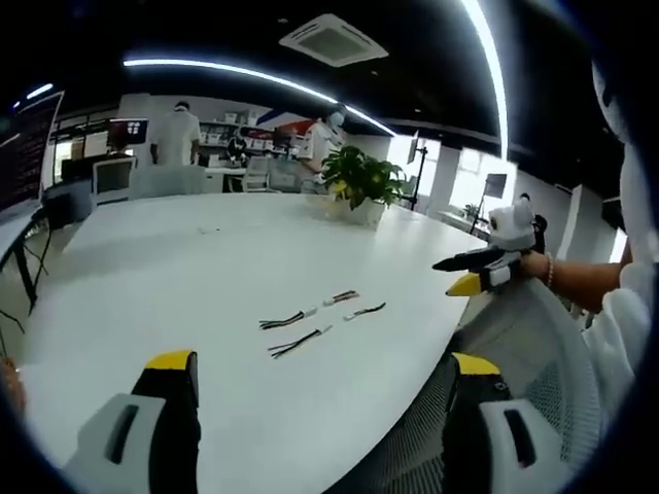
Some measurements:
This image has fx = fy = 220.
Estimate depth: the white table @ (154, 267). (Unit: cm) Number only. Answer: 32.8
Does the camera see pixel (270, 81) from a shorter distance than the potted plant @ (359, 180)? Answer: No
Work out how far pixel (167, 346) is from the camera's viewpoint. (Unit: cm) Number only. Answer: 19.2
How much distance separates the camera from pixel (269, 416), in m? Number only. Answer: 0.160
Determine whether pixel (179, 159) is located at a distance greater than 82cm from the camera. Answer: Yes
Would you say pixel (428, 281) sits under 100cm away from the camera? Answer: Yes
